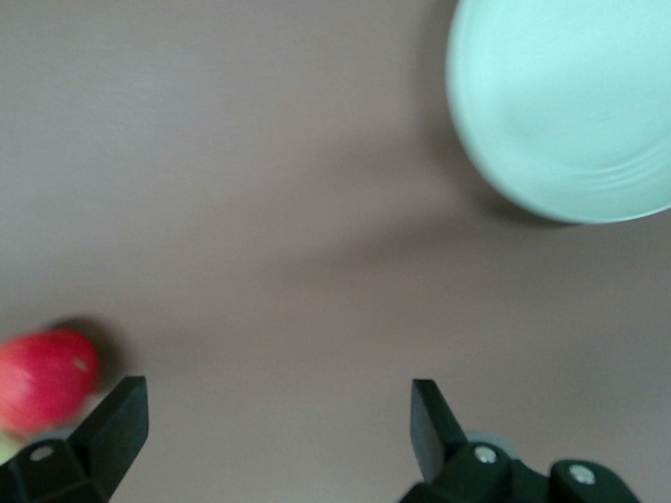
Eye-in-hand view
> Should the gripper go down or up in the frame to widen its gap from the green plate at 563,51? Answer in JSON.
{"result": "down"}
> is the robot's hand on the left or right of the green plate at 563,51 in this shot? Answer in JSON.
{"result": "left"}
